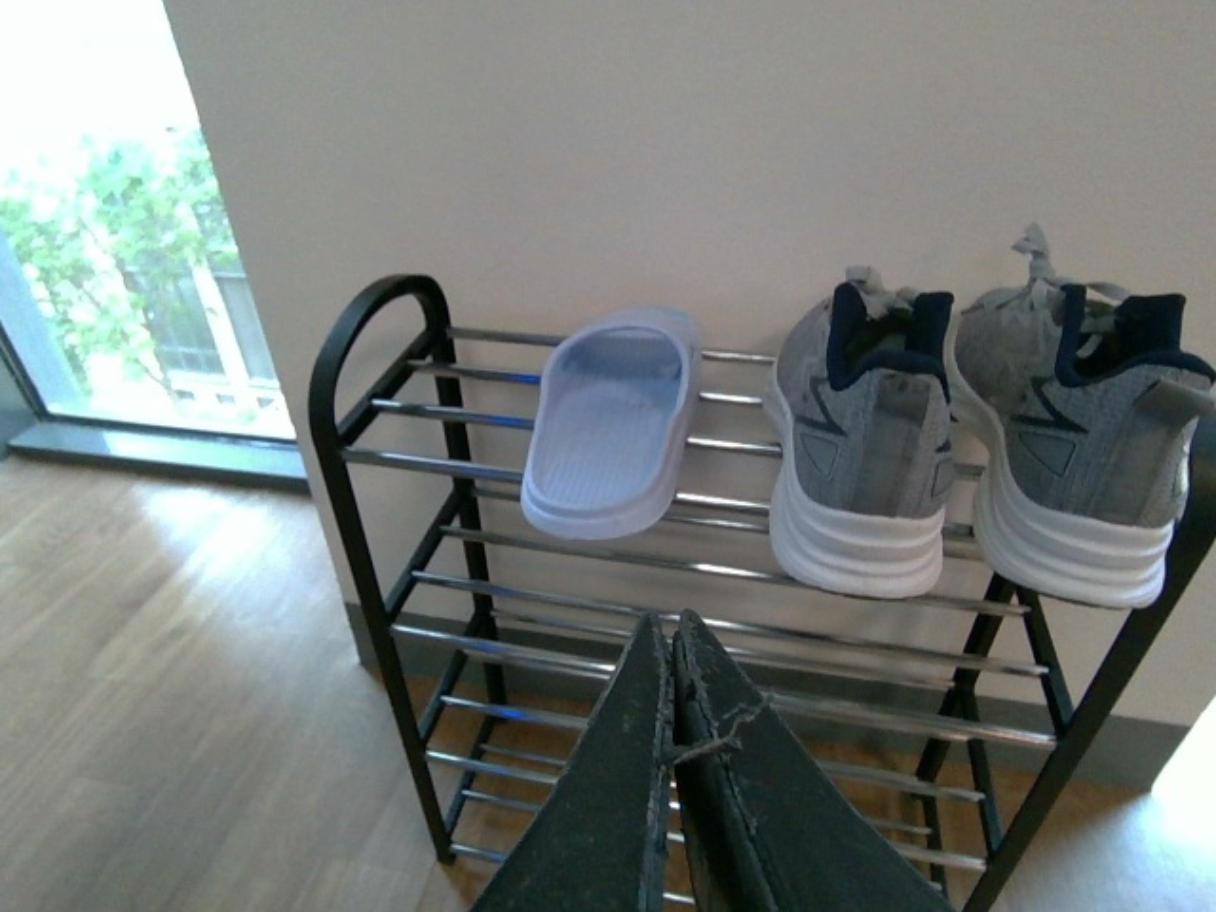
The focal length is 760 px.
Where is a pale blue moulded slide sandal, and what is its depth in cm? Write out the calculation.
Position in the image: (622, 380)
Opposite edges: (538, 408), (684, 435)
Size in the image = sqrt((684 - 538)**2 + (435 - 408)**2) = 148 px
Real size ~ 9.0 cm
Depth = focal length * real size / size in the image = 760 * 9.0 / 148 = 46.2 cm
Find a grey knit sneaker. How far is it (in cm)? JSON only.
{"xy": [1083, 398], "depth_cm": 32.0}
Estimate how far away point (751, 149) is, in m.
0.500
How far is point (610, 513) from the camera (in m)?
0.381
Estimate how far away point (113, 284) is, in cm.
132.9
